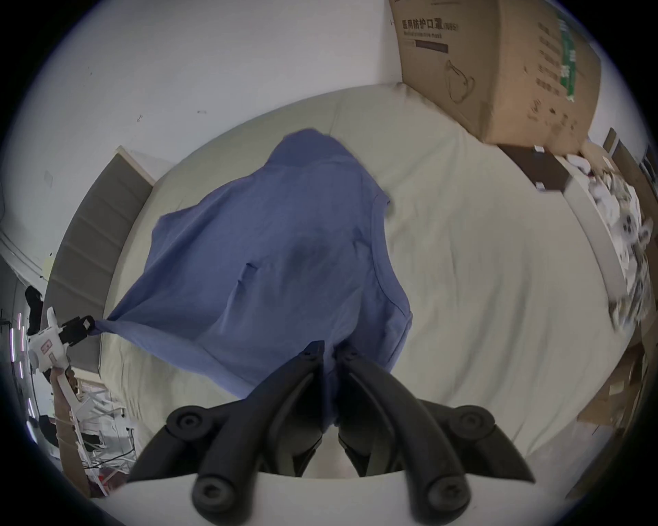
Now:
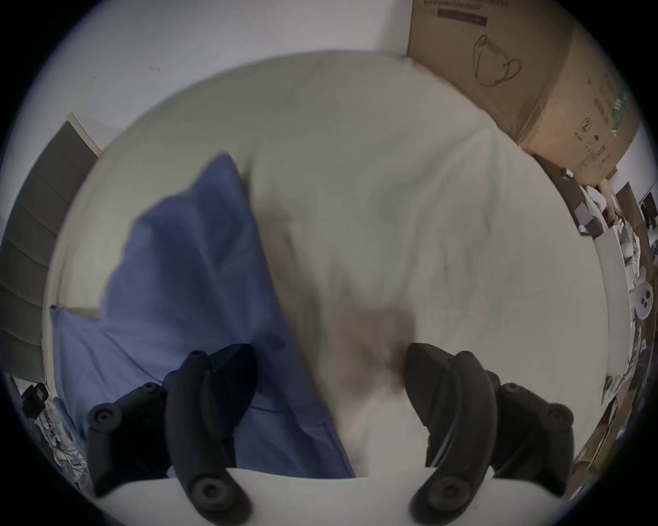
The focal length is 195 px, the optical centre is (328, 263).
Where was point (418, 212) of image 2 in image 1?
[404, 189]
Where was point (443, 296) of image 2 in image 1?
[417, 216]
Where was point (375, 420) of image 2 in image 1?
[397, 260]
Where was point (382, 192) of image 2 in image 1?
[388, 184]
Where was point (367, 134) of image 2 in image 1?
[379, 160]
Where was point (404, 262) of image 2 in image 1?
[399, 207]
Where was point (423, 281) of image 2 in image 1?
[407, 212]
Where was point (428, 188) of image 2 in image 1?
[409, 180]
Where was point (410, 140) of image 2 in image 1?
[401, 159]
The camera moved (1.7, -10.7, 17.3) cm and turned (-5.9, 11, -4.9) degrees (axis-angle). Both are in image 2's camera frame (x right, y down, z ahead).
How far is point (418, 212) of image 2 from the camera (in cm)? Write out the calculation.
In image 1: (404, 189)
Lens distortion: too large to triangulate
Depth ≈ 12.1 cm
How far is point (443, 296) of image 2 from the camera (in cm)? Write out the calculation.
In image 1: (417, 216)
Lens distortion: too large to triangulate
Depth ≈ 10.1 cm
